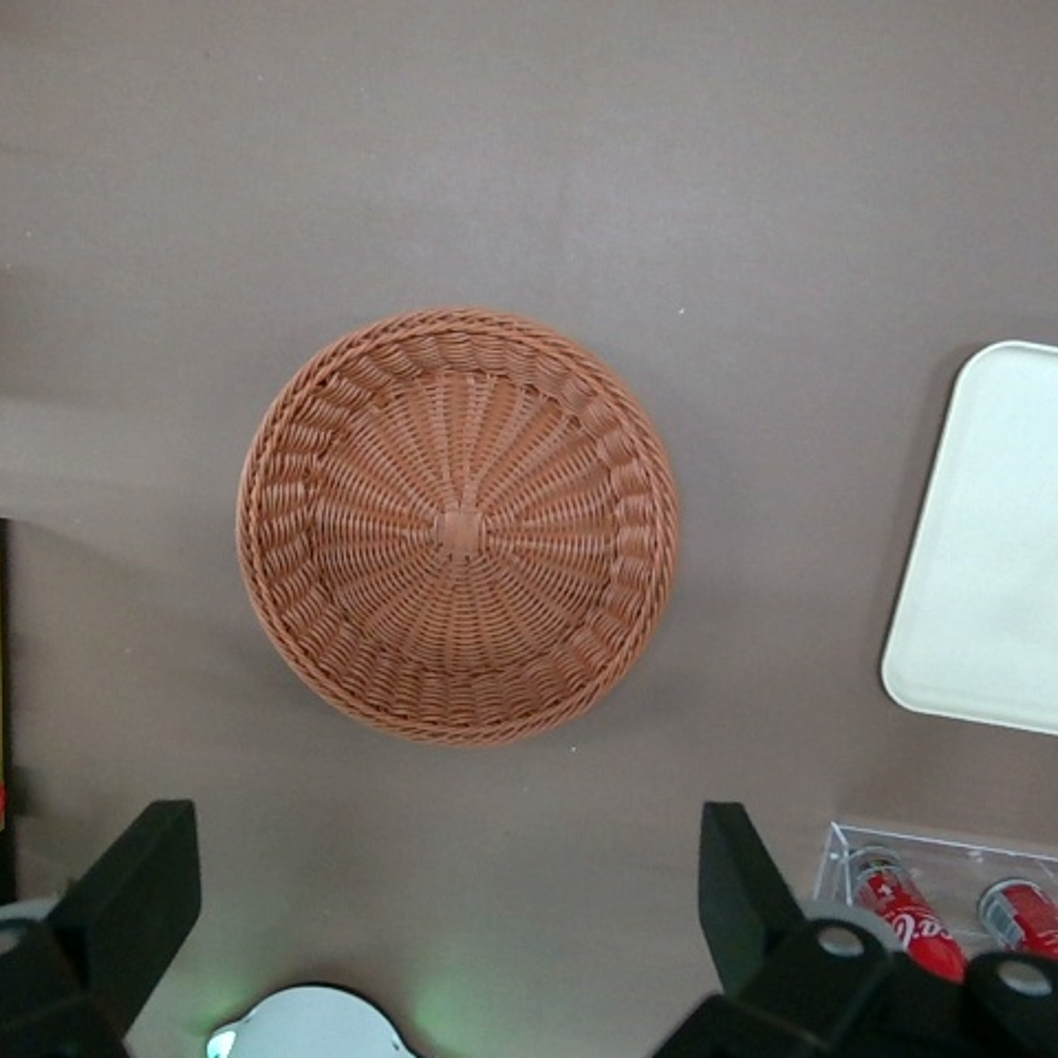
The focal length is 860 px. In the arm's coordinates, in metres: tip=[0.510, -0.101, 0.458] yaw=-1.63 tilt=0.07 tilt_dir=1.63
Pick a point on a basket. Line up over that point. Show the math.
Basket: pixel (457, 534)
Where the gripper would land: (543, 504)
Error right in the image ≈ -0.061 m
Error up in the image ≈ -0.021 m
Image right, in the arm's axes = (cos(yaw), sin(yaw)) = (cos(-1.63), sin(-1.63)) = (-0.059, -0.998)
Image up, in the arm's axes = (-sin(yaw), cos(yaw)) = (0.998, -0.059)
Move = error right · image right + error up · image up = -0.061 · (-0.059, -0.998) + (-0.021) · (0.998, -0.059) = (-0.017, 0.062) m
Target = tip + move = (0.510, -0.101) + (-0.017, 0.062) = (0.493, -0.039) m
Length of the move = √((-0.017)² + 0.062²) = 0.064 m
Already lined up (within 0.02 m)? 0.064 ≥ 0.02, so no
